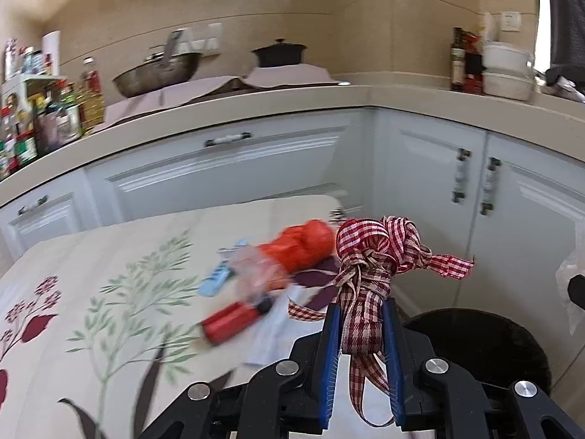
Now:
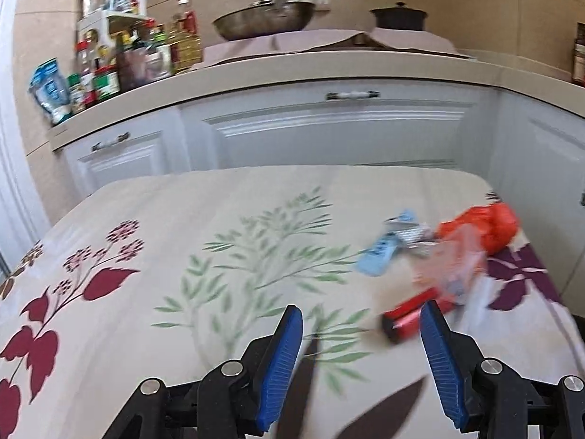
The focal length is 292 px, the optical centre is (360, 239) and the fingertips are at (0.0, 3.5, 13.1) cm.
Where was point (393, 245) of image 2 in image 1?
[227, 270]
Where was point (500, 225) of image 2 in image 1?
[309, 239]
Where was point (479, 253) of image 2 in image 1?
[273, 267]
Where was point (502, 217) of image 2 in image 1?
[313, 232]
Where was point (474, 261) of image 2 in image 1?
[269, 274]
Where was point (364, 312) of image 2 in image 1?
[198, 325]
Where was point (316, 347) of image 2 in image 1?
[162, 353]
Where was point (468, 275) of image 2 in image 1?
[264, 287]
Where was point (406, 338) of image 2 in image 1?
[221, 341]
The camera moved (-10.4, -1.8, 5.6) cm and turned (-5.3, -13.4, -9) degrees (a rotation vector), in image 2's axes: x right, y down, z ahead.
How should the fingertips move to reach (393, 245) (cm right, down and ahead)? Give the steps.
Match in image 1: (227, 270)
Lens distortion: too large to triangulate
Estimated depth: about 25.9 cm
Right of the camera = (x - centre x) * depth / focal length = (393 - 360) * 25.9 / 292 = 2.9 cm
Down from the camera = (y - centre y) * depth / focal length = (245 - 239) * 25.9 / 292 = 0.5 cm
Offset = (right, down, depth) - fingertips = (2.9, 0.5, 25.9) - (0.0, 3.5, 13.1) = (2.9, -3.0, 12.8) cm
Is that point where the fingertips would close? no
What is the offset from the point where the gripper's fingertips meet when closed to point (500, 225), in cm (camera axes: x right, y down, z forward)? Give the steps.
Match in image 1: (309, 239)
Lens distortion: too large to triangulate
Estimated depth: about 24.4 cm
Right of the camera: about 12.7 cm
Down from the camera: about -1.3 cm
Offset = (right, down, depth) - fingertips = (12.7, -1.3, 24.4) - (0.0, 3.5, 13.1) = (12.7, -4.8, 11.3) cm
Is that point where the fingertips would close? no
